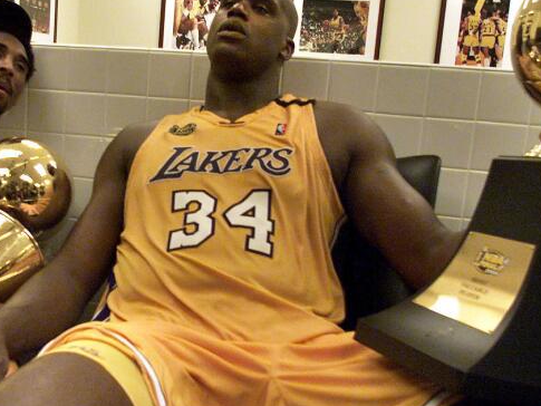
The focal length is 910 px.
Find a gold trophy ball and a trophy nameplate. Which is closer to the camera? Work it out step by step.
Gold trophy ball: at (21, 182), depth: about 198.2 cm
Trophy nameplate: at (480, 281), depth: about 141.8 cm
Comparison: 141.8 < 198.2
Closer to the camera: trophy nameplate
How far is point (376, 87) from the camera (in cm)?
215.6
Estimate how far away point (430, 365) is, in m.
1.353
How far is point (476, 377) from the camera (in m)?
1.303
